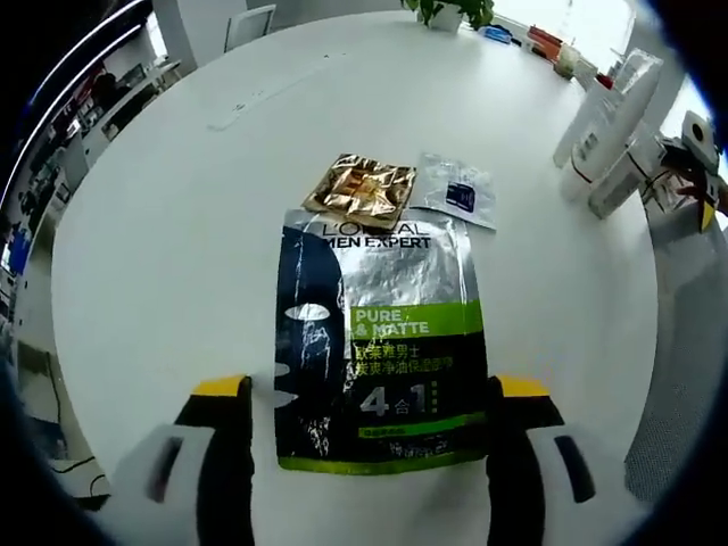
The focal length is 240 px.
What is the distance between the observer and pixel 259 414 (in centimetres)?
10.8

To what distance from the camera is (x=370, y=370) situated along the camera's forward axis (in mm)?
116

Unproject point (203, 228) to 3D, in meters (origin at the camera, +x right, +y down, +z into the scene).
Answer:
(-0.131, -0.035, 0.155)

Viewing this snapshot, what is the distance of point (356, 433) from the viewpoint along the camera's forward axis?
10.5 centimetres

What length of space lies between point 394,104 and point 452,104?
2.83 inches

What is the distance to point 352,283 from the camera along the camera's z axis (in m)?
0.13

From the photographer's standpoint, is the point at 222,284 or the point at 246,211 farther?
the point at 246,211

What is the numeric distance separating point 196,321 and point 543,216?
276 mm

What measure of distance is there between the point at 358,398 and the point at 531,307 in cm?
12.2

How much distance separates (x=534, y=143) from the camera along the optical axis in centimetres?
20.0

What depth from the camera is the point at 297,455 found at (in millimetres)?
99

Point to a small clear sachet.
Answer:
[457,191]

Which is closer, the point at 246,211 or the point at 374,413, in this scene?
the point at 374,413

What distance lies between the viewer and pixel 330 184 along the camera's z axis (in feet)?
0.53

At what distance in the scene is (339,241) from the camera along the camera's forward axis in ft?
0.47

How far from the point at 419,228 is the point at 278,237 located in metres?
0.09

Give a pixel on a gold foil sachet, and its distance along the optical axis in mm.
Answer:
[364, 188], 161 mm

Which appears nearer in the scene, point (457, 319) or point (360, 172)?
point (457, 319)

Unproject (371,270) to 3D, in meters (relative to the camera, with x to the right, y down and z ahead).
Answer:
(0.001, -0.001, 0.137)
